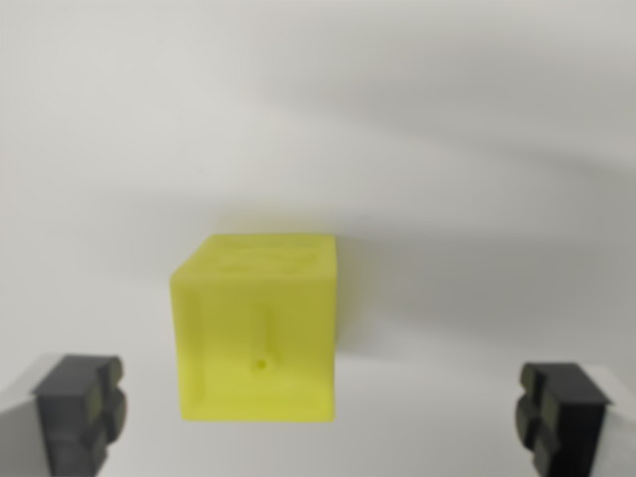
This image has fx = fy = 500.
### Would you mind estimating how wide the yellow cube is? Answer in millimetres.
54 millimetres

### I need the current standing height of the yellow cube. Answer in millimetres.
51 millimetres

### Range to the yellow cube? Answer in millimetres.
169 millimetres

